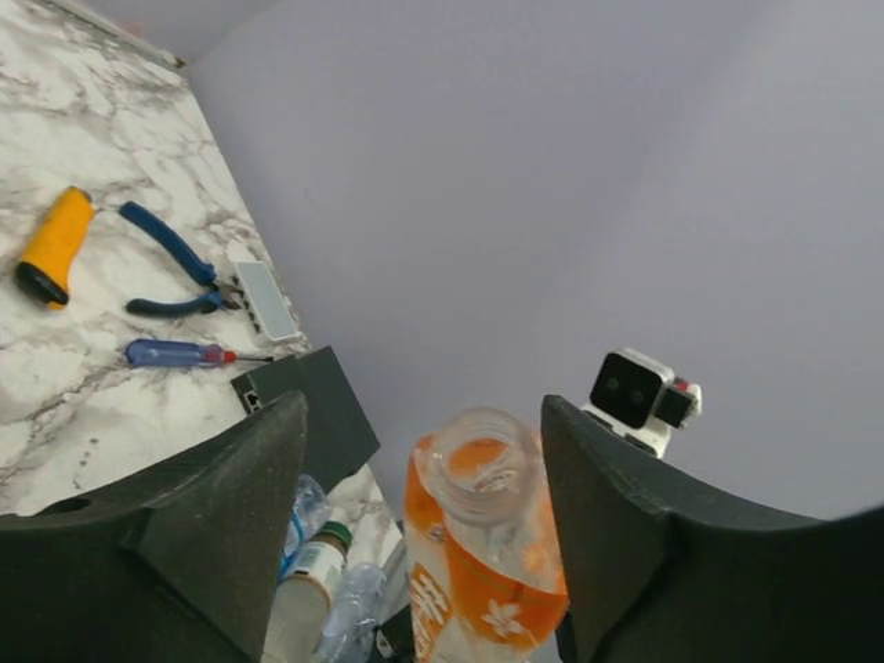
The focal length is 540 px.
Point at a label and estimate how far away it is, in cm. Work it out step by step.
Location: (321, 560)
Edges: (299, 552), (341, 580)
Size in pixels = √((341 - 299)² + (580 - 552)²) = 50 px
Actual size ≈ 4.6 cm
Depth = focal length · actual size / size in pixels = 540 · 4.6 / 50 = 49.7 cm
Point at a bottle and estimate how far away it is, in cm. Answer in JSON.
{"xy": [486, 579], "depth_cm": 17.6}
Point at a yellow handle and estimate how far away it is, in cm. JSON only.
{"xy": [57, 242], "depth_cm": 41.0}
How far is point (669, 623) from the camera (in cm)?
6.6
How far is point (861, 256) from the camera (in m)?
0.62
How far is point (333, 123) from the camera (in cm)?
74.7
